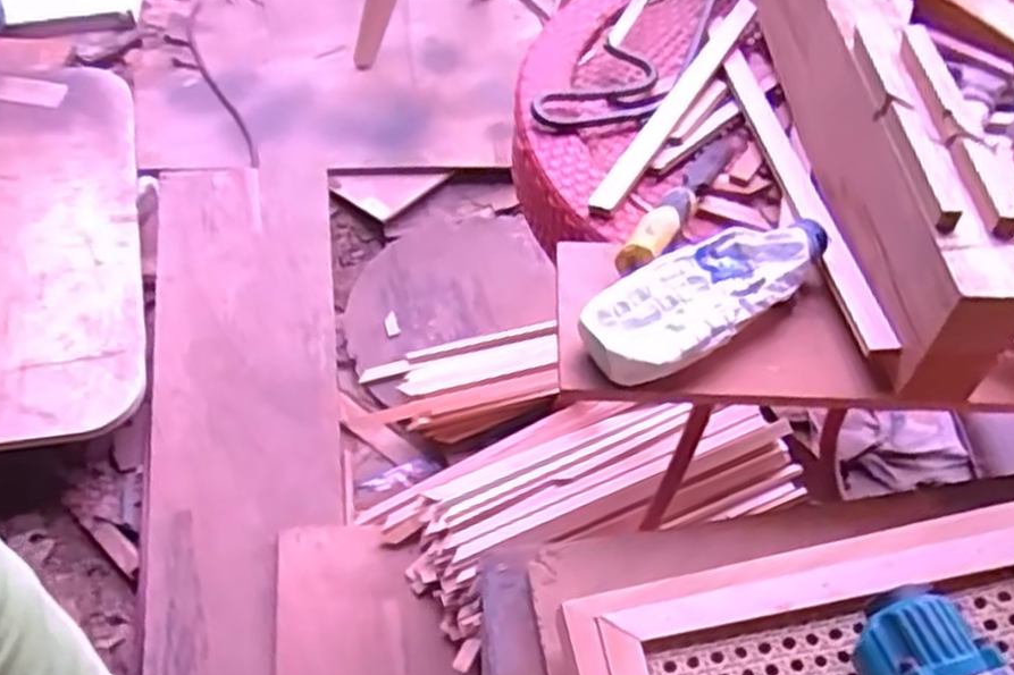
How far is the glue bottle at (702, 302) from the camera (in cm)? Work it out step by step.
Edge pixels: (590, 357), (826, 230)
Real span ~ 19.0 cm
Apparent span = sqrt((826 - 590)**2 + (357 - 230)**2) = 268 px
Focal length ~ 880 px
Distance = focal length * real span / apparent span = 880 * 19.0 / 268 = 62.4 cm
